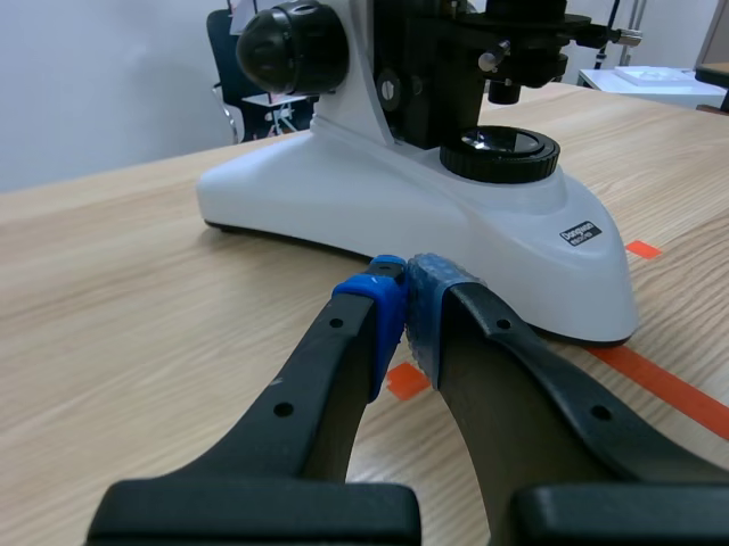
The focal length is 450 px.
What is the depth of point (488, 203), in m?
0.23
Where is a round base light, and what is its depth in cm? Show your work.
Location: (501, 152)
Edges: (440, 151), (557, 158)
Apparent span = sqrt((557 - 440)^2 + (158 - 151)^2) = 117 px
Physical span: about 6.2 cm
Distance = focal length * physical span / apparent span = 450 * 6.2 / 117 = 23.8 cm
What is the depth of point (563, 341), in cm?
23.8
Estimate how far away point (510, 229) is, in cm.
22.4
